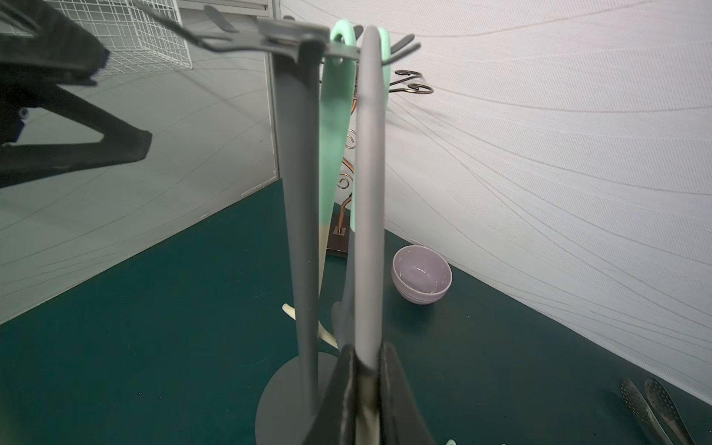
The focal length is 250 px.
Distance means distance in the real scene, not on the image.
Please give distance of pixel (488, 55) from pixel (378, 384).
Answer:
~47.9 cm
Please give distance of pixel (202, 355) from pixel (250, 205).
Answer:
~36.4 cm
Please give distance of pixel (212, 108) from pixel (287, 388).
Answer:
~53.8 cm
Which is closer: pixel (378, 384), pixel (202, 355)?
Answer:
pixel (378, 384)
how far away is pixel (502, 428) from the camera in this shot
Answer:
~36.9 cm
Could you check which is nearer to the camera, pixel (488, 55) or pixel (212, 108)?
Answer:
pixel (488, 55)
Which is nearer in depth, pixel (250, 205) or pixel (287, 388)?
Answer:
pixel (287, 388)
